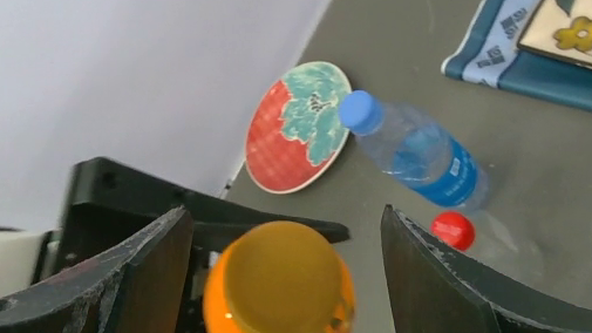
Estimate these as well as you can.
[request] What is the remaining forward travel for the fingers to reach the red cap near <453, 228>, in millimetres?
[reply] 97 mm forward.
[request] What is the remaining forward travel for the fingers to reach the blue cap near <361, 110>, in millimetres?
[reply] 177 mm forward.
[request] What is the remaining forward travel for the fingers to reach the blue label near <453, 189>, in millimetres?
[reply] 178 mm forward.
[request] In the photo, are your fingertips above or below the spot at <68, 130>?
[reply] In the photo, the fingertips are below the spot at <68, 130>.
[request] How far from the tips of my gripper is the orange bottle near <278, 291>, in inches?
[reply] I'd put it at 0.9 in.
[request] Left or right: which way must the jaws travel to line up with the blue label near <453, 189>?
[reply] Looks like right.
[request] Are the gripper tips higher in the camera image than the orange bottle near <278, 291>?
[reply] Yes.
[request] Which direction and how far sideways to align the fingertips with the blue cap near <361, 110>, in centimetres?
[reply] Close to 5.4 cm right.
